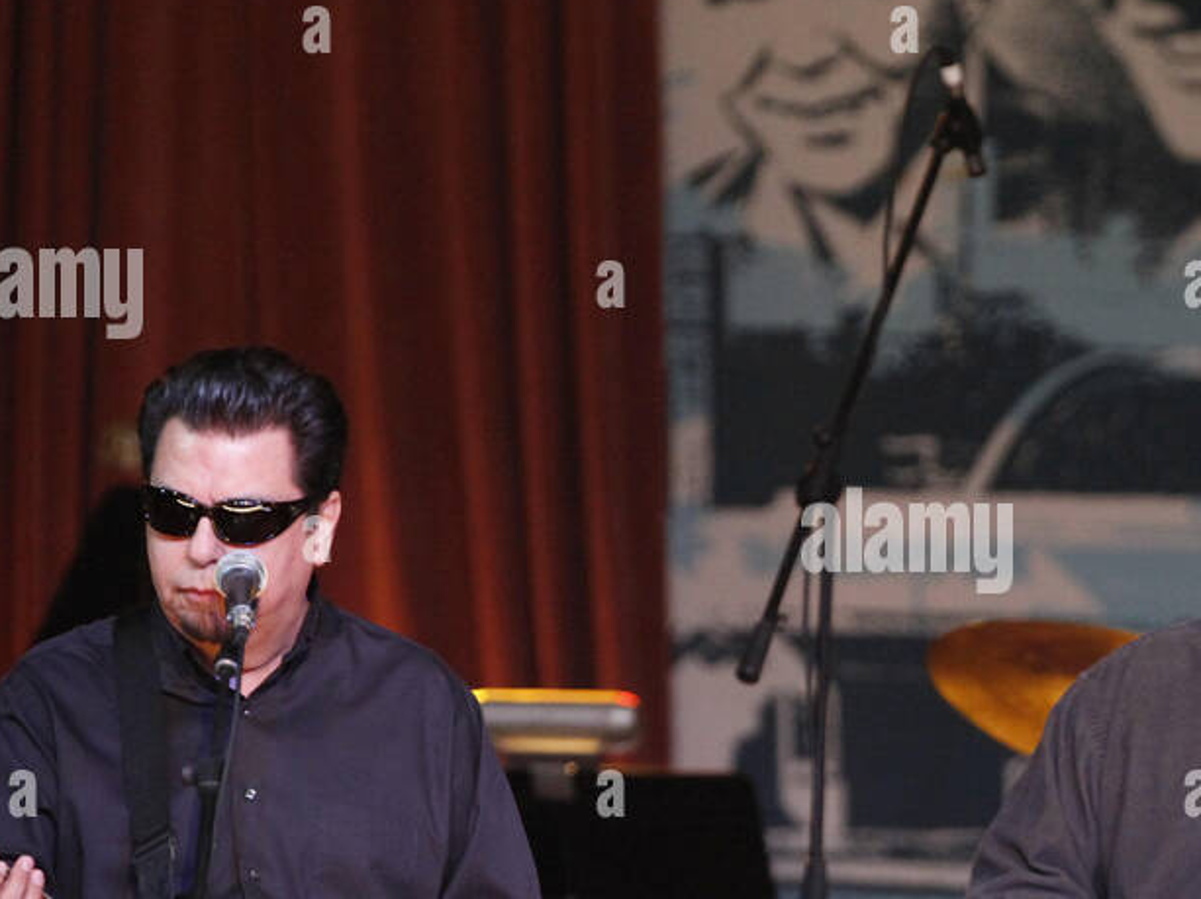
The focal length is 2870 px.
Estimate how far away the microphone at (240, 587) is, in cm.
374.8
